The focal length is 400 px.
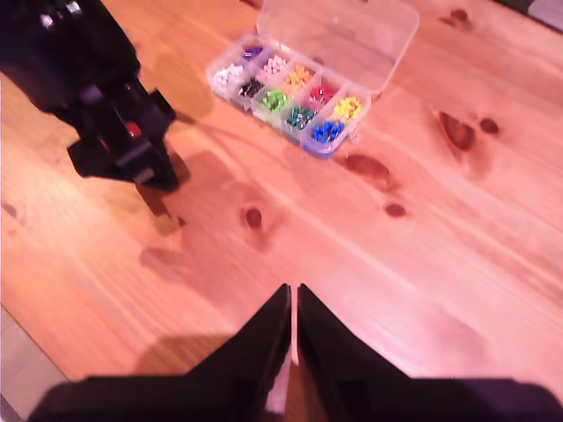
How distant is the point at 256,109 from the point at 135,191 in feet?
0.366

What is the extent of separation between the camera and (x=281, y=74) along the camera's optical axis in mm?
328

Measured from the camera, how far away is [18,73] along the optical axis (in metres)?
0.186

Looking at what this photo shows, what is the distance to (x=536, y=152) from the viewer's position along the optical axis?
304mm

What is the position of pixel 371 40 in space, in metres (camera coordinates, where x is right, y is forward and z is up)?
(0.076, 0.359, 0.155)

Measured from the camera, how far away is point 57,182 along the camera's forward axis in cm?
30.2

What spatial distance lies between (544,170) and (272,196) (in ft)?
0.666

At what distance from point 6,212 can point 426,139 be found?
1.046 ft

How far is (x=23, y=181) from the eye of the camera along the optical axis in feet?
0.993

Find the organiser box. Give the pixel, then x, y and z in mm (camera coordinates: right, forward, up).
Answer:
(339, 40), at (47, 360, 156)

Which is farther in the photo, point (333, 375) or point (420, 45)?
point (420, 45)

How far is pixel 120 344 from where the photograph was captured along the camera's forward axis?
248 mm

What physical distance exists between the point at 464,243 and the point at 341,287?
9.1 centimetres

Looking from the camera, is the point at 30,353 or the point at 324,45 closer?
the point at 30,353

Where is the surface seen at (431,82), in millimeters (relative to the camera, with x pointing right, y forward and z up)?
(121, 337, 110)

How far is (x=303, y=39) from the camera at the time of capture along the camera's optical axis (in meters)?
0.362

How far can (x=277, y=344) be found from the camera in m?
0.094

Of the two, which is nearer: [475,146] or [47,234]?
[47,234]
